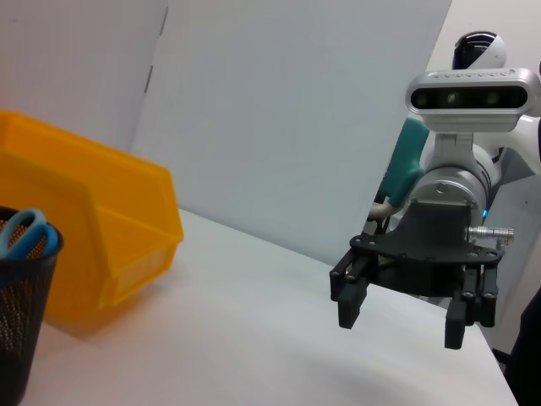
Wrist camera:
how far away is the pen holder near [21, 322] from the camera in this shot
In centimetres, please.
Maybe 28.6 cm.
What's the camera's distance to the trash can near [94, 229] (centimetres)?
Close to 38.2 cm.
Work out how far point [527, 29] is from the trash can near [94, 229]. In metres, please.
~2.343 m
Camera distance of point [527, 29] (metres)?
It's about 2.212 m away.
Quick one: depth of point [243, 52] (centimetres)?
78.7 cm or so.
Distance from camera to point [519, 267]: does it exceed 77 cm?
yes
